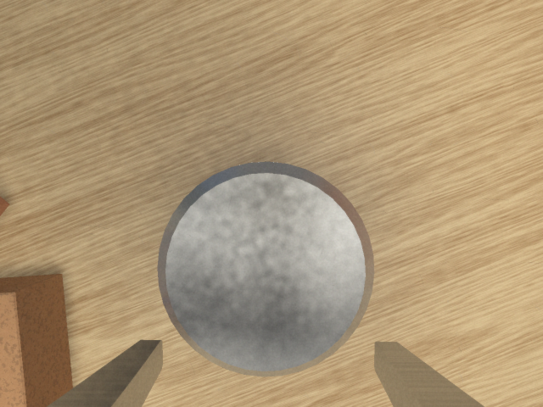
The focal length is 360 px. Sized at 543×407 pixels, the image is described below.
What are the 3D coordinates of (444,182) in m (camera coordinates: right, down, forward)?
(0.109, -0.013, 0.225)

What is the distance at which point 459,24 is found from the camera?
221mm

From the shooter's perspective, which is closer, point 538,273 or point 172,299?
point 172,299

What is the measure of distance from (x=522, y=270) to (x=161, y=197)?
0.234 meters

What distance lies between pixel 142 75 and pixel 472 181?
0.717ft

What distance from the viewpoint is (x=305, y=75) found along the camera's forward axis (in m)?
0.223

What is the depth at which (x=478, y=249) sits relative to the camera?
22.6cm

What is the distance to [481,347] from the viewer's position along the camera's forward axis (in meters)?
0.229

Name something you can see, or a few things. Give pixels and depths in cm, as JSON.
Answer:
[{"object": "can", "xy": [265, 269], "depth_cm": 11.7}, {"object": "box", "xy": [33, 341], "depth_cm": 19.9}]

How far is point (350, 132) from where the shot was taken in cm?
22.4

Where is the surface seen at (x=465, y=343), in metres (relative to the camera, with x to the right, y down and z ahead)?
(0.124, 0.090, 0.229)

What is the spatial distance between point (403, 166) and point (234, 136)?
0.355 ft

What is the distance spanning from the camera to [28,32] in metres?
0.224

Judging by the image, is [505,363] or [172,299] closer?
[172,299]

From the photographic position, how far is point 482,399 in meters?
0.230

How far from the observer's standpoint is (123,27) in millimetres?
223

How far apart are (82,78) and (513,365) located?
330mm

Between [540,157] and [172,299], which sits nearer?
[172,299]
